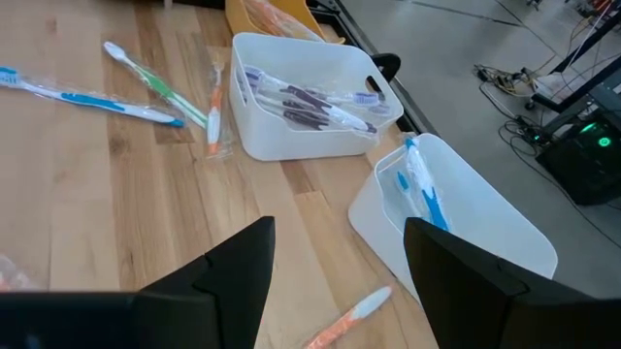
Q1. Where does the orange-and-white toothbrush at (374, 301) sit laterally compared with the fingertips in cm? Tell me briefly.
A1. Looks like 5.2 centimetres right.

Q2. What is the two-direction offset between the gripper axis and the blue-and-white toothbrush at (54, 95) in cm? Answer in a sentence.
A2. Correction is 27.5 centimetres left and 2.0 centimetres up.

Q3. The gripper tips — how far from the white bin at (331, 66) in cm? Tell me briefly.
A3. Looks like 37.9 centimetres.

Q4. Quick one: depth of the orange-and-white toothbrush at (374, 301) in cm? Tell me briefly.
A4. Around 31.4 centimetres.

Q5. Give the along-axis distance from the fingertip plane to the blue-and-white toothbrush at (54, 95). (in cm) Tell me briefly.
A5. Roughly 23.5 centimetres ahead of the tips.

